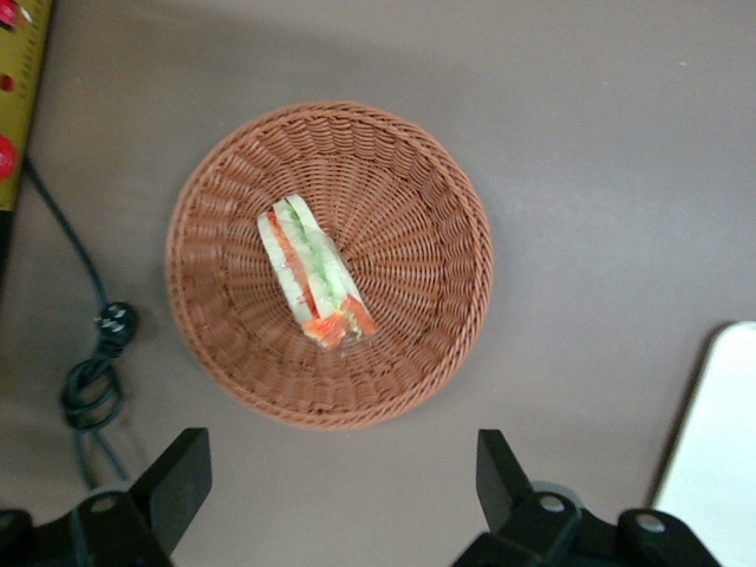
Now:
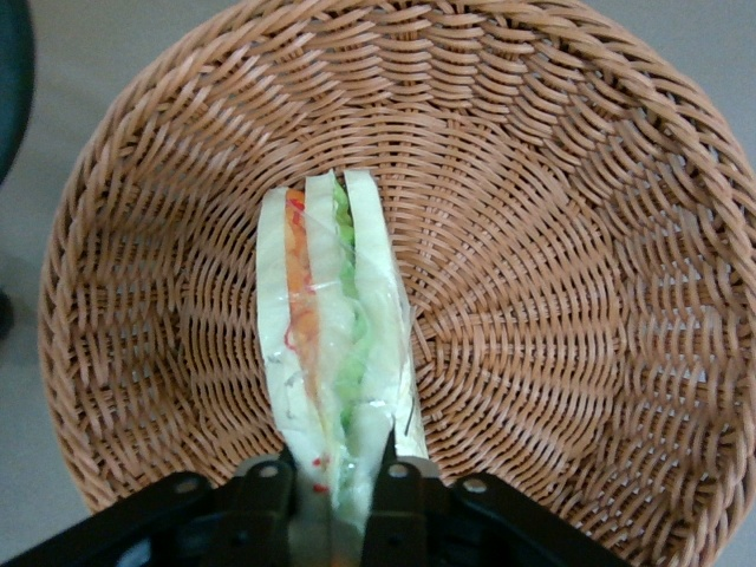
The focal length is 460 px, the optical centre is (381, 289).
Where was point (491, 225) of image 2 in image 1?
[361, 200]
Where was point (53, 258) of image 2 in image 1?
[170, 266]
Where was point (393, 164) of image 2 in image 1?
[309, 185]
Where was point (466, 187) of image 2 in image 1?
[345, 187]
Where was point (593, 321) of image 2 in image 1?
[421, 232]
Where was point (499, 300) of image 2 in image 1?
[374, 233]
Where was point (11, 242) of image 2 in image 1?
[129, 277]
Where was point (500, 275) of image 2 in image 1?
[373, 223]
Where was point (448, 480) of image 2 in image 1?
[379, 328]
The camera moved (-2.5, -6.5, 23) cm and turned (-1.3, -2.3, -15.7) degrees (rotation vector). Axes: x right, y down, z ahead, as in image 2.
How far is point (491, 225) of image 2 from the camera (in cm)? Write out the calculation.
In image 1: (361, 200)
Lens distortion: small
Without the rotation = (361, 200) rotated by (1.3, 2.3, 15.7) degrees = (406, 190)
Disparity in x = 406 - 491 = -85 px
Pixels from centre = 406 - 381 = 25 px
Depth = (focal length * move right - pixels from centre * move ahead) / disparity = (460 * (-2.5) - 25 * 23) / (-85) = (-1150 - 575) / (-85) = -1725 / (-85) = 20.3 cm
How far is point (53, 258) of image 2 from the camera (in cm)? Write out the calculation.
In image 1: (170, 266)
Lens distortion: small
Without the rotation = (170, 266) rotated by (1.3, 2.3, 15.7) degrees = (206, 203)
Disparity in x = 206 - 53 = 153 px
Pixels from centre = 206 - 381 = -175 px
Depth = (focal length * move right - pixels from centre * move ahead) / disparity = (460 * (-2.5) - (-175) * 23) / 153 = (-1150 - (-4025)) / 153 = 2875 / 153 = 18.8 cm
